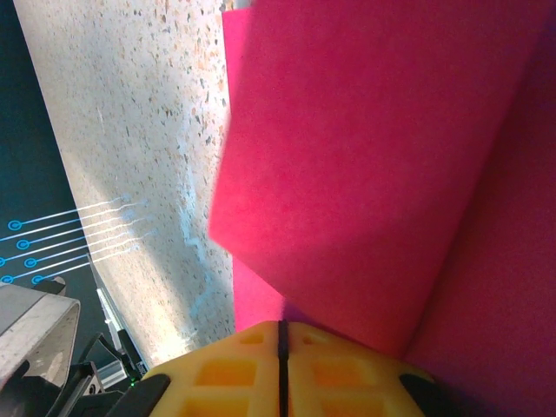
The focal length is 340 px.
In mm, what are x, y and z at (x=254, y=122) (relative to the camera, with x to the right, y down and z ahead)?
(-6, -21, 80)

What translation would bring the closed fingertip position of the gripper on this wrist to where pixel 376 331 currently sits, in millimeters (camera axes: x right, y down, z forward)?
(19, -10, -23)

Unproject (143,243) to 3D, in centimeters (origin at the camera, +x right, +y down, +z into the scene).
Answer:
(-8.9, 2.1, 22.3)

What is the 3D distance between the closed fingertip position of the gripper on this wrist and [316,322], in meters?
0.014

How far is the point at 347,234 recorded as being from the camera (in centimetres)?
6.8

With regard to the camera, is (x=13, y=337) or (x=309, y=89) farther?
(x=13, y=337)

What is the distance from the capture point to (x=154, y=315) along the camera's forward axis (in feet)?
0.883

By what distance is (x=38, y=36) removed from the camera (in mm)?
336

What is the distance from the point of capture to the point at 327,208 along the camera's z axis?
0.227 feet

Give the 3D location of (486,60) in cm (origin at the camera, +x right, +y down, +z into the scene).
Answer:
(2.6, -1.9, 4.2)

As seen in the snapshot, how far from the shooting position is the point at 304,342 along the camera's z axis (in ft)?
0.247

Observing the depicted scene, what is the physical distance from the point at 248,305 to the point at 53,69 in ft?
1.111

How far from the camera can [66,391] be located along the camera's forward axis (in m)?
0.149

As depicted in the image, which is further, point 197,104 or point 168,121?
point 168,121

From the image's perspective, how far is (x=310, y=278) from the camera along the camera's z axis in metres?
0.080

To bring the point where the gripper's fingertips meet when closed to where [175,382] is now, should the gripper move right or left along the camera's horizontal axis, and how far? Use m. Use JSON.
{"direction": "left", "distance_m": 0.020}

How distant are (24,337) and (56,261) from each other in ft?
2.012

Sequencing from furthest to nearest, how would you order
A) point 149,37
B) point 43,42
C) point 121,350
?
1. point 121,350
2. point 43,42
3. point 149,37

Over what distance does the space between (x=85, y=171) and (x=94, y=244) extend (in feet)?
0.584

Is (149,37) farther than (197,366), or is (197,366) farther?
(149,37)

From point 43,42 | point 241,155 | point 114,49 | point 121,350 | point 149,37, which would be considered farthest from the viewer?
point 121,350

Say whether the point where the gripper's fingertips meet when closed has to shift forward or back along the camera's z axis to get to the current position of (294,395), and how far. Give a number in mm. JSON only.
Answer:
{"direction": "back", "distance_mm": 36}

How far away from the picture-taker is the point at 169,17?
104 millimetres

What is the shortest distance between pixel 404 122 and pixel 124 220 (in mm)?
244

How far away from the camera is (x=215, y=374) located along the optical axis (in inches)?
2.69

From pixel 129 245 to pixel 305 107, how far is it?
237 mm
